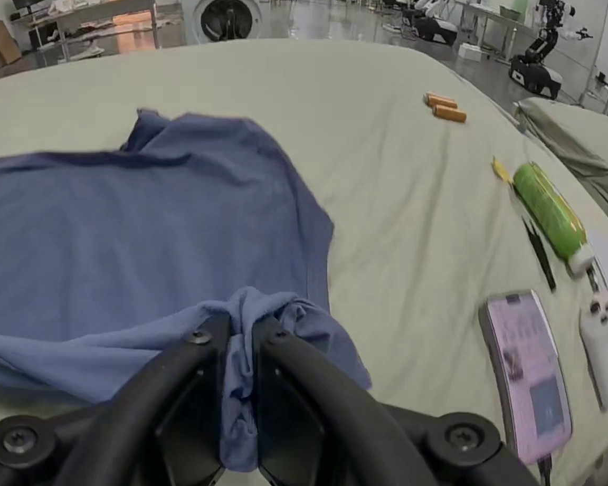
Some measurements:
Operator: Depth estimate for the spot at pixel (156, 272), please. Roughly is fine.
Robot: about 26 cm
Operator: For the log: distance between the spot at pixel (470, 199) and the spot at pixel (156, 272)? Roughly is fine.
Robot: about 39 cm
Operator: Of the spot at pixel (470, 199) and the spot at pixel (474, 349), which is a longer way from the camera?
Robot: the spot at pixel (470, 199)
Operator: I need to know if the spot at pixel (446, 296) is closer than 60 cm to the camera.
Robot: yep
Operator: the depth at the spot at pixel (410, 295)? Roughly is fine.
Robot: about 28 cm
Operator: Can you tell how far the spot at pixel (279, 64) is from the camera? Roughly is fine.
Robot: about 67 cm
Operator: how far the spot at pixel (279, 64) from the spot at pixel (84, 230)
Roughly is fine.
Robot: about 62 cm
